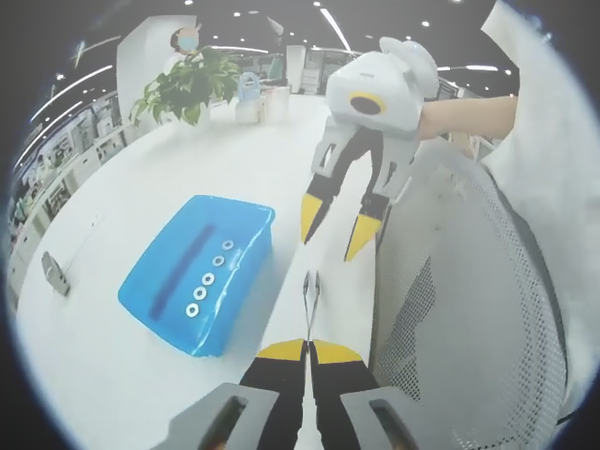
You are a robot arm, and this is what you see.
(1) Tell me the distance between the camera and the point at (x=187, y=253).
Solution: 21.5 centimetres.
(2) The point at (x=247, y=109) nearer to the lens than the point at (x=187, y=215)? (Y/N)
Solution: N.
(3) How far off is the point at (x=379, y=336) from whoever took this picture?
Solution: 19.4 centimetres.
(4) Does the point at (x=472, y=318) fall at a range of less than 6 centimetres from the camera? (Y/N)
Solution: N.
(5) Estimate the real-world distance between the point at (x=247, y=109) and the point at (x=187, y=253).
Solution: 57.9 centimetres.
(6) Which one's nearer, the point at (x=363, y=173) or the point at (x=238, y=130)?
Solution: The point at (x=363, y=173).
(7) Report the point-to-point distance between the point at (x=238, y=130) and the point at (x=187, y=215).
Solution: 49.4 centimetres.
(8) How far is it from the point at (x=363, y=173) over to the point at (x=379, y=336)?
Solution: 32.1 centimetres.
